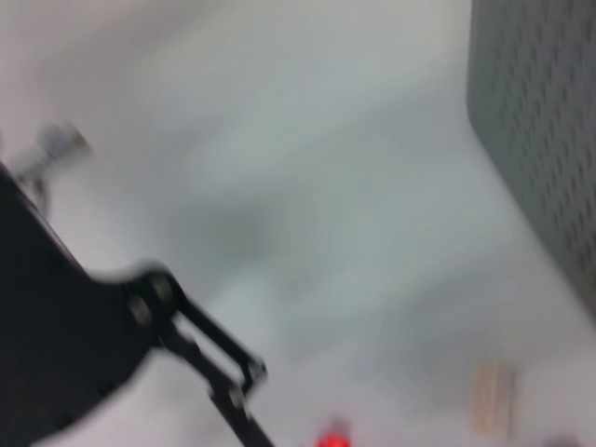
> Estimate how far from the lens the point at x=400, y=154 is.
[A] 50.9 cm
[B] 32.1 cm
B
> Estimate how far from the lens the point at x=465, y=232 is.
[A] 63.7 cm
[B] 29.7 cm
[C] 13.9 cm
B
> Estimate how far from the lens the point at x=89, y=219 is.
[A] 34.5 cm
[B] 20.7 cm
A
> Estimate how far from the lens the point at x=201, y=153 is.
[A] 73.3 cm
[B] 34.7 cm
B
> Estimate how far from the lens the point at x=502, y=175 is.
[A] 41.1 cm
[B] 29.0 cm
B
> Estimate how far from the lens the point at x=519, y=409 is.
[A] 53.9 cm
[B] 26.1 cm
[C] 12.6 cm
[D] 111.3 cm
B
